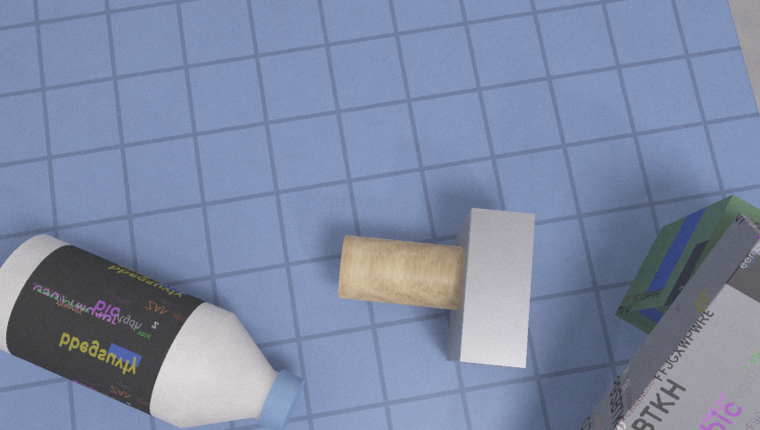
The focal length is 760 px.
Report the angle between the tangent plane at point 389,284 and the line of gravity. Approx. 60°
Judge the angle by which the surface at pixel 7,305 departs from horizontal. Approx. 11°
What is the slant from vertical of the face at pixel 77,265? Approx. 41°
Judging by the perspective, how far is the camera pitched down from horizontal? Approx. 79°
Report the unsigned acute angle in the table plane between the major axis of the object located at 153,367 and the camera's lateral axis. Approx. 22°
